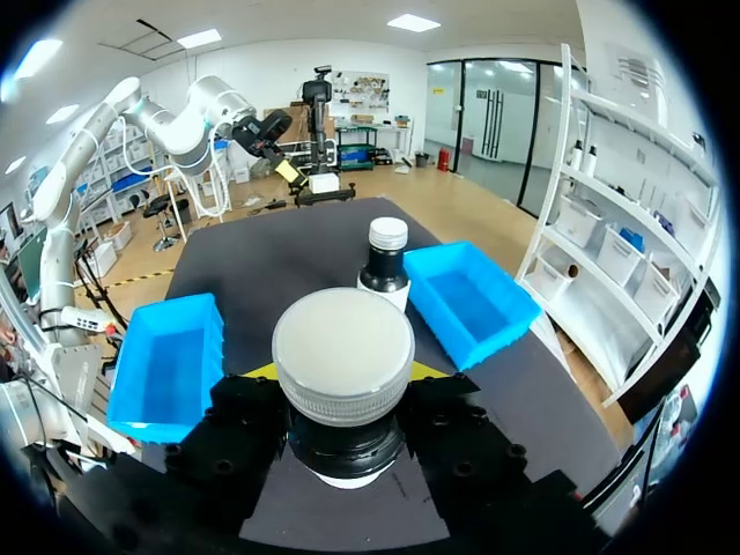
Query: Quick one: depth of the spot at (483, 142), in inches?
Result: roughly 126.4 inches
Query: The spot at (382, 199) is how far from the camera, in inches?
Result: roughly 32.8 inches
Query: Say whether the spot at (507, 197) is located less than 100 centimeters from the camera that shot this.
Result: no
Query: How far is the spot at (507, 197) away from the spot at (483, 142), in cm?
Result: roughly 98.5 centimeters
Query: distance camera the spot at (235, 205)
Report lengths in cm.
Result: roughly 274.7 centimeters
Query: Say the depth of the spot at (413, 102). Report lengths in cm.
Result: roughly 395.6 centimeters
